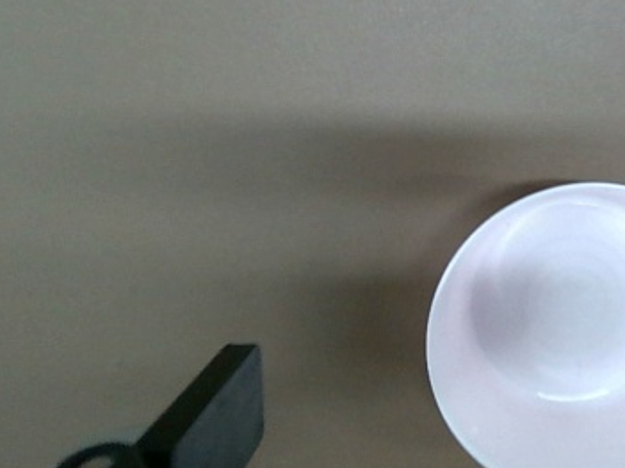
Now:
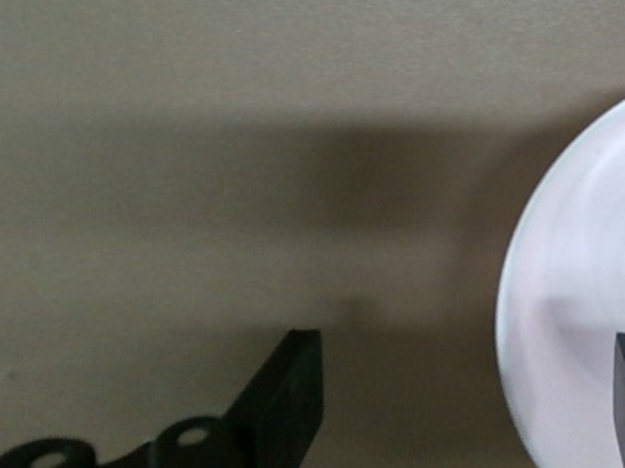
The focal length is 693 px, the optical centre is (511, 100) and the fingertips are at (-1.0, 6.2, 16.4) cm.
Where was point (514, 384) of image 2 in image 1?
[436, 366]
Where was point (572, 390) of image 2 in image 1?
[478, 374]
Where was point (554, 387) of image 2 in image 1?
[466, 370]
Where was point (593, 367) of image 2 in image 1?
[495, 360]
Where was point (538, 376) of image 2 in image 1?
[455, 360]
